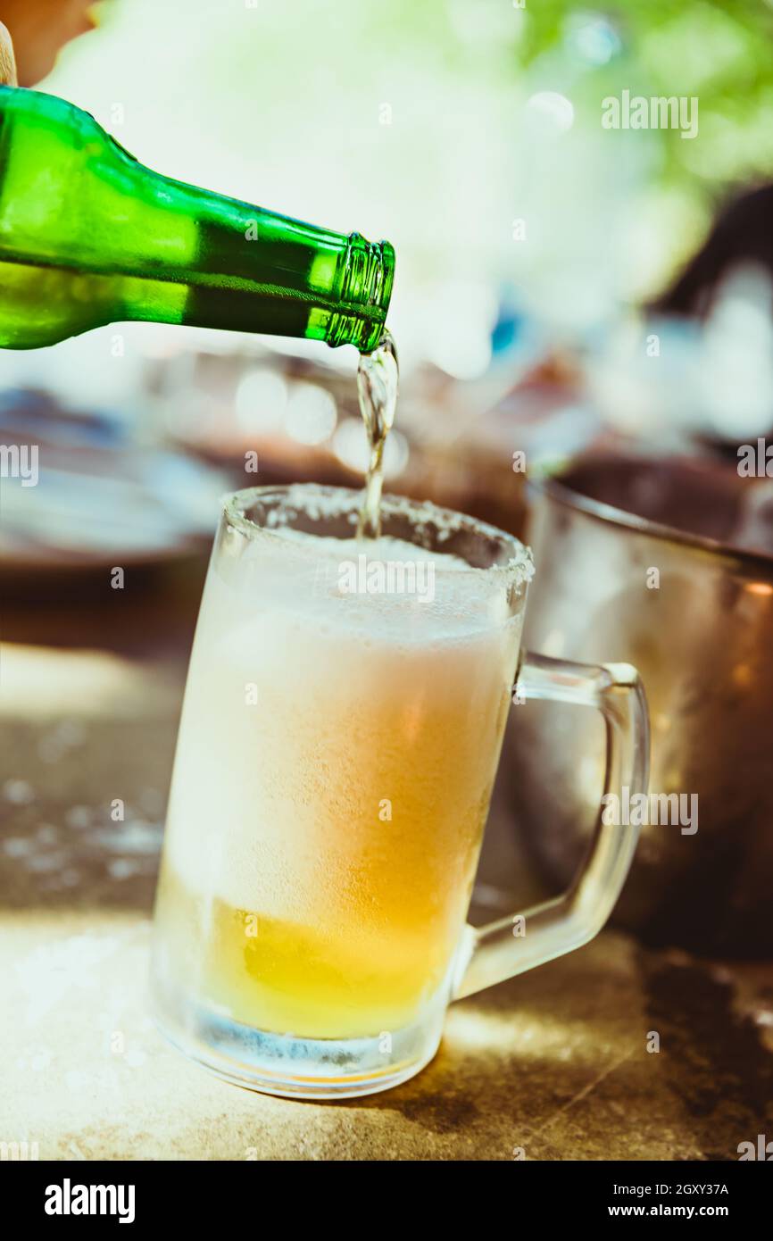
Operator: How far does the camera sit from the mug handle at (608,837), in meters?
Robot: 0.488 m
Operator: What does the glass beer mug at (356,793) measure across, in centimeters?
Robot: 11.1 cm
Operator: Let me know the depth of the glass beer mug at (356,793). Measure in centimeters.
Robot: 43.5 cm
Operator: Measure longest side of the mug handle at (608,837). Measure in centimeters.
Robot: 8.3 cm
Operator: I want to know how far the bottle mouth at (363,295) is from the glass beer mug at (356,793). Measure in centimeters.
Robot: 12.2 cm
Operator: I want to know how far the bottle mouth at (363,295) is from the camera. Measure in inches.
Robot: 18.0 in
